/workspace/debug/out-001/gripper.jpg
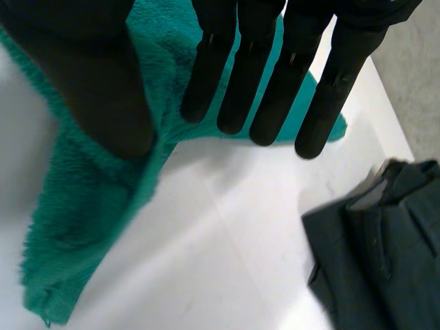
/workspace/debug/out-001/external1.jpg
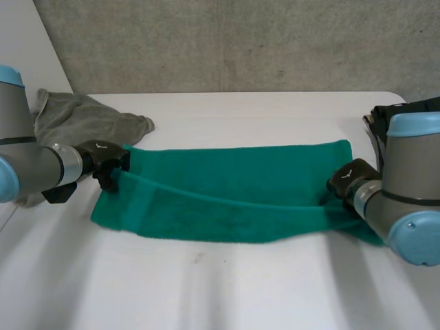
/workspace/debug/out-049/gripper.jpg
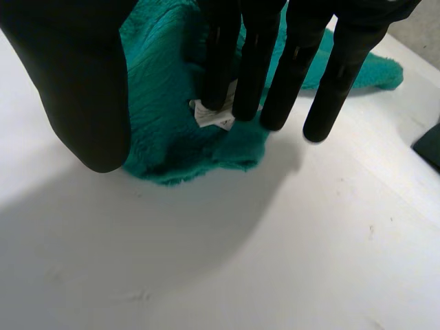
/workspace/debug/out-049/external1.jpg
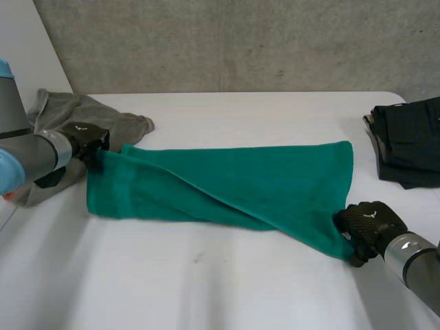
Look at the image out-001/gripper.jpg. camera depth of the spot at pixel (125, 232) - 15.2 centimetres
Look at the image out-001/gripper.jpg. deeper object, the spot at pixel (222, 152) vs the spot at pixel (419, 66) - the spot at pixel (419, 66)
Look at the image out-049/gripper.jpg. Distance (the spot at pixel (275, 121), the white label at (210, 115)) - 3.5 centimetres
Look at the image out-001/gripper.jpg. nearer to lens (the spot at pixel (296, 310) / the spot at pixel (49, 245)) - the spot at pixel (49, 245)
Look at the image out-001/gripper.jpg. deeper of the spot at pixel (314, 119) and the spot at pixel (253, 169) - the spot at pixel (253, 169)
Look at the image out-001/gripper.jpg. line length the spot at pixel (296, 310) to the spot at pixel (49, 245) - 19.2 centimetres
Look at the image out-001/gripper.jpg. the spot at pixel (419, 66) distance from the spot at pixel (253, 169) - 49.6 centimetres
